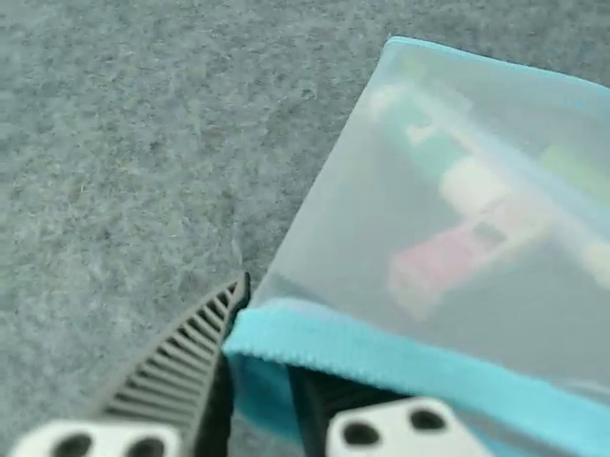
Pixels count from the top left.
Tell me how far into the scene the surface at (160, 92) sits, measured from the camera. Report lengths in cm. 21.9 cm
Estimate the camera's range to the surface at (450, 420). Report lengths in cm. 6.6 cm
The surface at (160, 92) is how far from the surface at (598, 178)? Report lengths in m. 0.202 m
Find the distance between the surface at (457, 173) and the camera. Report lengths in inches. 6.9 in
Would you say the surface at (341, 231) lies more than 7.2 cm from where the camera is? yes
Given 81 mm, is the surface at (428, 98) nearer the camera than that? no
